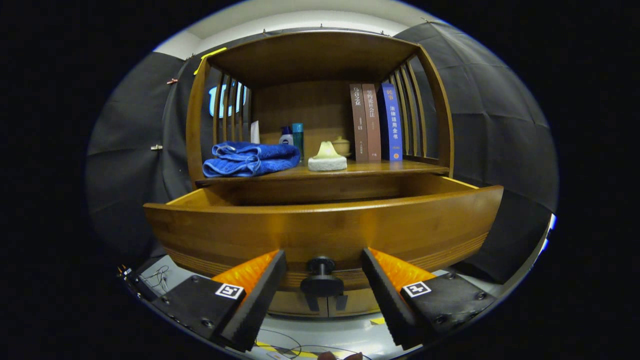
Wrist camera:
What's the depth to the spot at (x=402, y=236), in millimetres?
135

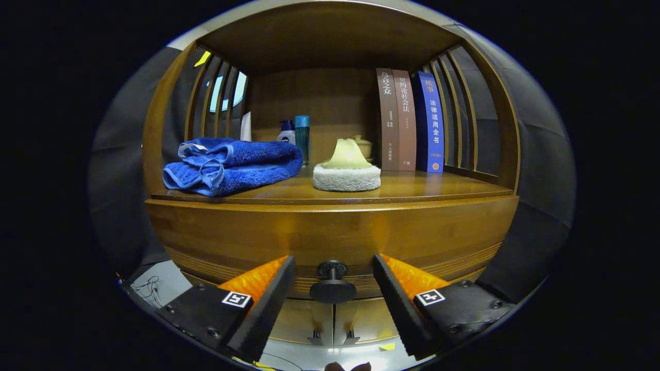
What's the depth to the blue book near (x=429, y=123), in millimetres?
267

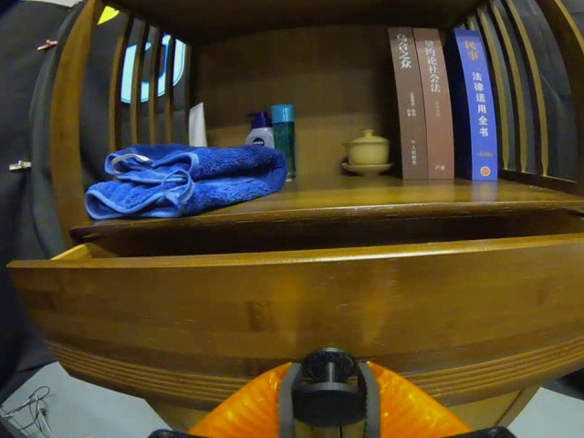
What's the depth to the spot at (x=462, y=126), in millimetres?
338

